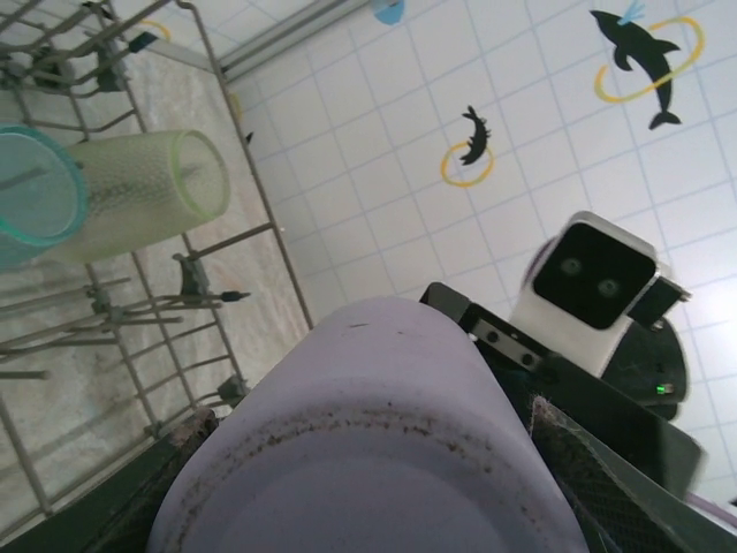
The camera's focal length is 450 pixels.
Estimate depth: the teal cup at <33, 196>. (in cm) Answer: Roughly 20.3 centimeters.
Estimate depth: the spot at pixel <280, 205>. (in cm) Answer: Roughly 77.8 centimeters.
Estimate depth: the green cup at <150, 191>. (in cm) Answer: Roughly 26.5 centimeters.
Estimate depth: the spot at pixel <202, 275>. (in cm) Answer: Roughly 36.8 centimeters.
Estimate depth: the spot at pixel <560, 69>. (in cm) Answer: Roughly 62.8 centimeters.
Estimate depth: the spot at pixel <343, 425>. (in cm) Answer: Roughly 6.2 centimeters.
